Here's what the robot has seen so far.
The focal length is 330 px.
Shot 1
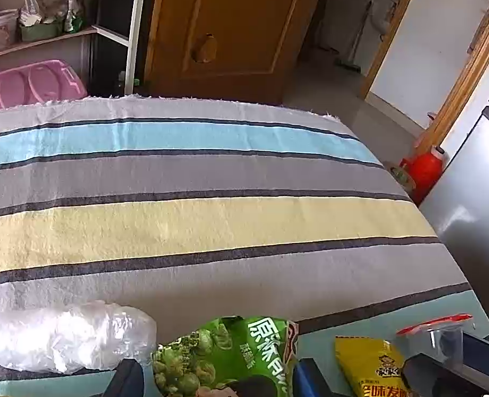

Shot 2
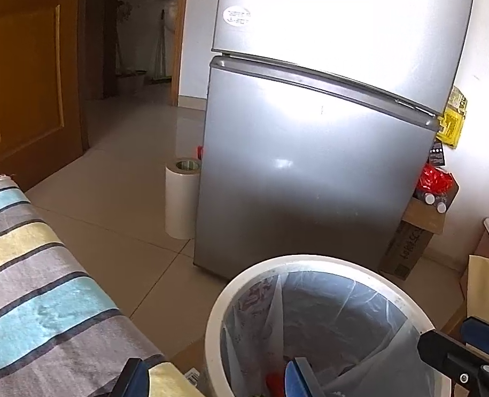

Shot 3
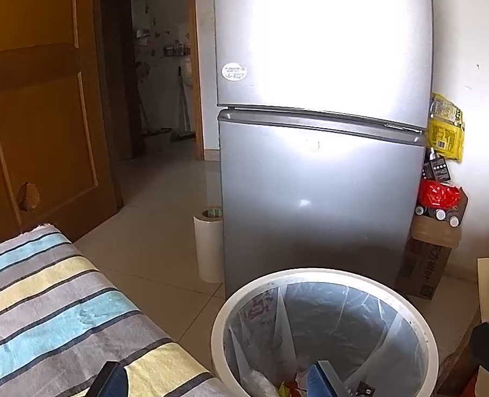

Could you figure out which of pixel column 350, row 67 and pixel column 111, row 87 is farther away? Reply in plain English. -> That's pixel column 111, row 87.
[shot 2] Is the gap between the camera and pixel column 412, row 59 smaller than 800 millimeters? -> yes
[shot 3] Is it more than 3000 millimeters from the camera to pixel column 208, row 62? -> no
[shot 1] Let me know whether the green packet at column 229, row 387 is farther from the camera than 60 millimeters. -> yes
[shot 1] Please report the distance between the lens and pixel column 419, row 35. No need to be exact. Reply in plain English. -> Estimated at 1969 millimeters.
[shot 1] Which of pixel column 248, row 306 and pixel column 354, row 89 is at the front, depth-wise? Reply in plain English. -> Pixel column 248, row 306 is nearer.
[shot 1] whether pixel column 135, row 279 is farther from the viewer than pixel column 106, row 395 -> yes
